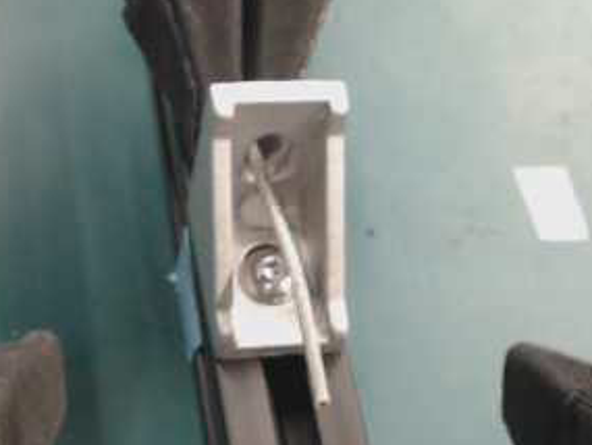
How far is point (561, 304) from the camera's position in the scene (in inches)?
9.64

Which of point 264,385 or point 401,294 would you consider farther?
point 401,294

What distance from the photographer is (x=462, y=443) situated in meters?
0.22

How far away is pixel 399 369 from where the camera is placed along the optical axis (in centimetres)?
23.0

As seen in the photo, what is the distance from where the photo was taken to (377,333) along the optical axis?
23.4cm

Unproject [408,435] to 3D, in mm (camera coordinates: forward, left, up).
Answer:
(222, -19, -36)

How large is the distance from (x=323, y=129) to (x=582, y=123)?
10.8 cm

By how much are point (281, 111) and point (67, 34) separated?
0.10 m

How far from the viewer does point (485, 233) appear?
25.2cm

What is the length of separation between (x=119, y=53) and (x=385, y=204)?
2.40 inches

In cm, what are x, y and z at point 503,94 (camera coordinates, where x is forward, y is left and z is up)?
(27.5, -4.3, 2.6)

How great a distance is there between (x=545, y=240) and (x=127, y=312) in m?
0.08

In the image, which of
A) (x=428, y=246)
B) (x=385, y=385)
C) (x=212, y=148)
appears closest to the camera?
(x=212, y=148)

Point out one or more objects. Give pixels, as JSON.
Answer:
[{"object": "wire", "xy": [300, 292]}]

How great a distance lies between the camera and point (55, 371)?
161 mm

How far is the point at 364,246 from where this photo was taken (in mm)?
246

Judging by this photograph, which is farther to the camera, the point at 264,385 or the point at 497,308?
the point at 497,308

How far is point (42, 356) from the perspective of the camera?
0.15 meters
